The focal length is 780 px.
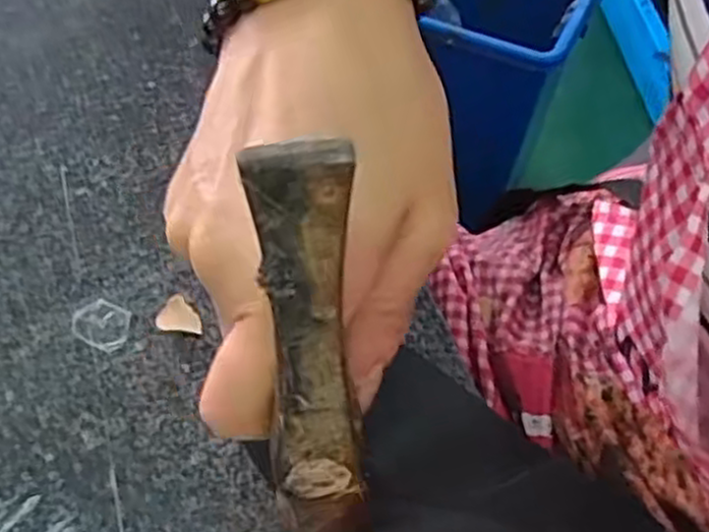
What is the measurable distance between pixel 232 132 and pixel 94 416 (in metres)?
0.127

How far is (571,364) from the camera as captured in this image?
34.6 centimetres

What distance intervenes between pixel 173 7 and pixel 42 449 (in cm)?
22.6

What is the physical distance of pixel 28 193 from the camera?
323mm

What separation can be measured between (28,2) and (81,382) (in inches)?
8.37

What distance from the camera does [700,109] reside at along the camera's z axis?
220 millimetres

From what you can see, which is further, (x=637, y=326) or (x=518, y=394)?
(x=518, y=394)

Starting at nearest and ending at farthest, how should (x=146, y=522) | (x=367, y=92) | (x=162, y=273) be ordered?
(x=367, y=92) → (x=146, y=522) → (x=162, y=273)

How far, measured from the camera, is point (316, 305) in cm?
16.7

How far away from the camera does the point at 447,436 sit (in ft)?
0.868

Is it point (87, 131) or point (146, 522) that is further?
point (87, 131)

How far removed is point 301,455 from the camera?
0.590ft

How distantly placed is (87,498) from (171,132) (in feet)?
0.533

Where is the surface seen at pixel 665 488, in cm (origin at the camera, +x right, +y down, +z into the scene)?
(12.0, 8.7, 29.9)

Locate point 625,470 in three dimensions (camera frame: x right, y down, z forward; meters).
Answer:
(0.109, 0.083, 0.310)

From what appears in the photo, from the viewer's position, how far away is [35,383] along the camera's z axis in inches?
10.87

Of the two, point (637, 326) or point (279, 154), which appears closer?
point (279, 154)

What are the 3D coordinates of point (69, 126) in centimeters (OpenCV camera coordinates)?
(-12.6, -6.1, 34.3)

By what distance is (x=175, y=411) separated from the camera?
272 mm

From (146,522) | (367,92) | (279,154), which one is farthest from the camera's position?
(146,522)

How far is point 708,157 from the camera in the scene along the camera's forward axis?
0.217 metres

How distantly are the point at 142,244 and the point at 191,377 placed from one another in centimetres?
6.4

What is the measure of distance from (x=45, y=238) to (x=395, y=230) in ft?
0.574
